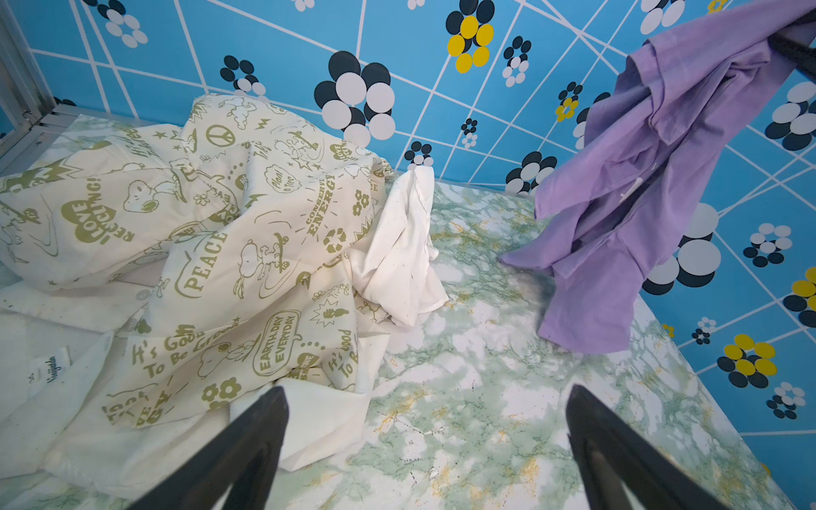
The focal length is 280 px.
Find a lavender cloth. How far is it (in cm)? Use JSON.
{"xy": [704, 75], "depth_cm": 30.5}
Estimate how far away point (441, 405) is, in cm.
36.7
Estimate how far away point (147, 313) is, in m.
0.218
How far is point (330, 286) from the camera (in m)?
0.338
